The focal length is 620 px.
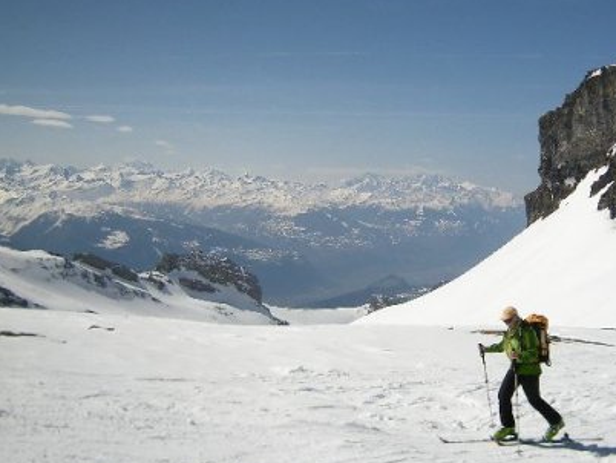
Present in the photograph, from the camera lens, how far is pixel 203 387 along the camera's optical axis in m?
15.5

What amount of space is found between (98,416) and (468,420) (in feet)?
23.8

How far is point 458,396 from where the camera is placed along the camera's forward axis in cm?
1456

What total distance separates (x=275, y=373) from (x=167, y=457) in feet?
26.5

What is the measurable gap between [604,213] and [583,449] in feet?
242

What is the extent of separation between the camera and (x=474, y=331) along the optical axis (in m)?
26.4

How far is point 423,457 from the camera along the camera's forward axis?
966cm

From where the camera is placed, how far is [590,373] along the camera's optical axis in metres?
17.2

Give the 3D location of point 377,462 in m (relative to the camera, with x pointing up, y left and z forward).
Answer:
(-3.56, -1.09, 9.38)

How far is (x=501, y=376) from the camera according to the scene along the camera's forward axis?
17317mm

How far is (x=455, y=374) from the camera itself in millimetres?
17092

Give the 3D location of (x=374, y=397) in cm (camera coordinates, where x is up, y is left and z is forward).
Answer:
(-394, -160, 1446)

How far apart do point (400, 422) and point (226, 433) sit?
3.54 meters

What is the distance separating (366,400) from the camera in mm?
14153

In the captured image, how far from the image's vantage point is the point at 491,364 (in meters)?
19.3

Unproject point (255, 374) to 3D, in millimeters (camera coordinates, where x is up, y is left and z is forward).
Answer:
(-3979, 1412, 17334)
